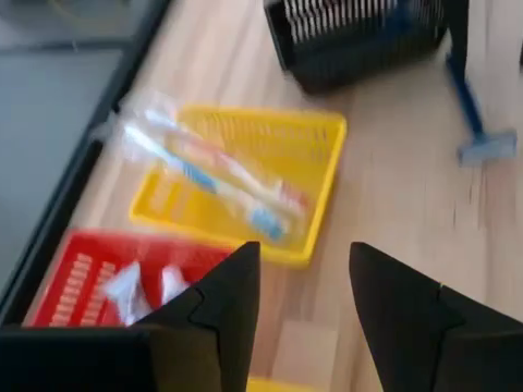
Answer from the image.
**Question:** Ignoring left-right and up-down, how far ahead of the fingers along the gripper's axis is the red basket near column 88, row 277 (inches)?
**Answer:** approx. 6.2 inches

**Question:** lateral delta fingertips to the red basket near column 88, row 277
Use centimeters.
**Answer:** 16.8 centimeters to the left

